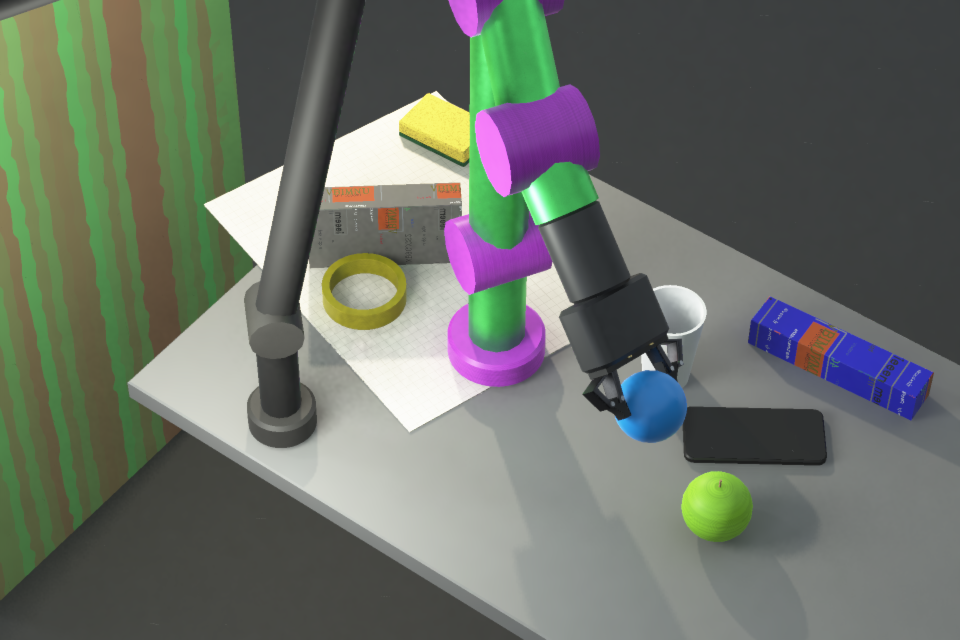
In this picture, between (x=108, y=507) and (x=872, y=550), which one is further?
(x=108, y=507)

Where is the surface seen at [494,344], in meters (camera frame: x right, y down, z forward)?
(0.015, 0.026, 2.546)

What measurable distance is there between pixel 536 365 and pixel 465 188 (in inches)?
11.48

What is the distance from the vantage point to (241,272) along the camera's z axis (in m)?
3.39

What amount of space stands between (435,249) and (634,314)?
53.8 centimetres

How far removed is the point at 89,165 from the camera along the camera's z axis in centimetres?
295.0

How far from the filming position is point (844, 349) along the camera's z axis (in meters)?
2.56

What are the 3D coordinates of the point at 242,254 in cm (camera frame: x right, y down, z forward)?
(-33.4, -9.2, 336.8)

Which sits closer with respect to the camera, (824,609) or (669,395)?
(669,395)

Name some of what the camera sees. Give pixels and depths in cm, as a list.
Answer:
- sponge (438,128): 279.8 cm

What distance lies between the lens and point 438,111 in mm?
2818

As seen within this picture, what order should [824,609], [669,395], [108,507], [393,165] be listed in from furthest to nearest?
[108,507] → [393,165] → [824,609] → [669,395]

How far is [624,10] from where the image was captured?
407.3cm

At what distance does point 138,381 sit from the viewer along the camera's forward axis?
8.438 ft

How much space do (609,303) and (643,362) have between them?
0.41m

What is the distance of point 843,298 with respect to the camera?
11.933 ft

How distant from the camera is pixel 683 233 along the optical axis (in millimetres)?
2725

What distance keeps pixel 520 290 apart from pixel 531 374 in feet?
0.39
